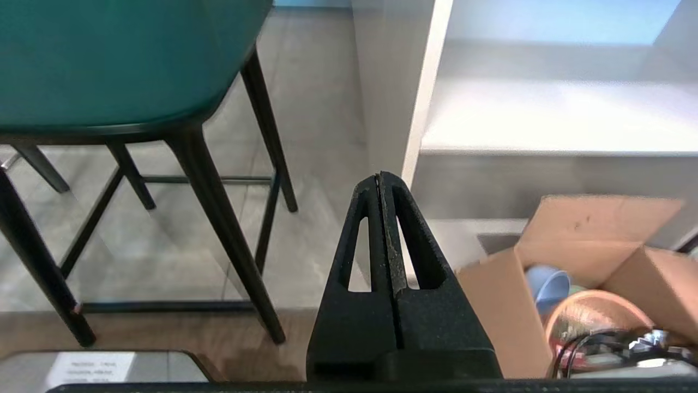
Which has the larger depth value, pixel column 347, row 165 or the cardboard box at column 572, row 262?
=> pixel column 347, row 165
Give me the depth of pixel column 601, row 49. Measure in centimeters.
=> 68.7 cm
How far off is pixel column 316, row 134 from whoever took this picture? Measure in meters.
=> 1.213 m
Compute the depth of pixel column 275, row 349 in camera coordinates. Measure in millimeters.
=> 720 mm
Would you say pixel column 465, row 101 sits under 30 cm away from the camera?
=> no
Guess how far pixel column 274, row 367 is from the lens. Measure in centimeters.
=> 69.6 cm
